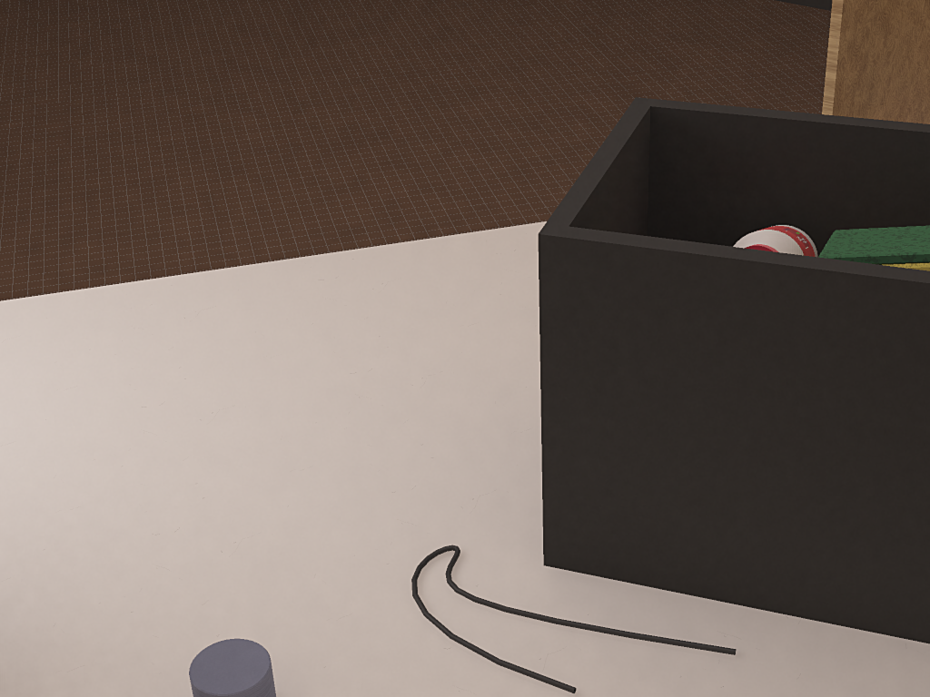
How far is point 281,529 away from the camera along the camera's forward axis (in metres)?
0.894

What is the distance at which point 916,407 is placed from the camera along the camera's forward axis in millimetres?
714

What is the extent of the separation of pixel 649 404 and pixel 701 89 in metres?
2.641

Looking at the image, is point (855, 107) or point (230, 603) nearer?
point (230, 603)

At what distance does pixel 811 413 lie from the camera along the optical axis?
29.00 inches

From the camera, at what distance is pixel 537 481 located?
926 mm

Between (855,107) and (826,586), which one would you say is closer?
(826,586)

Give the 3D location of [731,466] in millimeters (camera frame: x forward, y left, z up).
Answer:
(771, -143, -64)

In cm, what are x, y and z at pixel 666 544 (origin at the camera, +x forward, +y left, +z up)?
(81.3, -11.4, -11.2)

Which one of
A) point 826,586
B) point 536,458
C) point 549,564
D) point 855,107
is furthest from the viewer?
point 855,107

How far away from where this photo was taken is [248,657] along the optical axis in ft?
2.444

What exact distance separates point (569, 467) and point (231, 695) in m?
0.225

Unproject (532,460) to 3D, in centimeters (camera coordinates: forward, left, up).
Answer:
(94.6, -4.5, -7.4)

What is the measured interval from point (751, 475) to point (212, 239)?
2.078m

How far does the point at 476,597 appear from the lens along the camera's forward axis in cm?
82.6

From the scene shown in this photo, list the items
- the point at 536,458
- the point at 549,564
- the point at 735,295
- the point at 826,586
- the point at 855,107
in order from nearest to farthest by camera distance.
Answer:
the point at 735,295
the point at 826,586
the point at 549,564
the point at 536,458
the point at 855,107

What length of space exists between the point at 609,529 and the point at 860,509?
0.143 meters

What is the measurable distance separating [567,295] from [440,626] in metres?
0.204

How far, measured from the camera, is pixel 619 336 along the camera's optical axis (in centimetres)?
75.4

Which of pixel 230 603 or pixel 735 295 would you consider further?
pixel 230 603

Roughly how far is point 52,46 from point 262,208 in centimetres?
124.5

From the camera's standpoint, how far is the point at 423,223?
2.749 meters

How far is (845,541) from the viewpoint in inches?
30.26
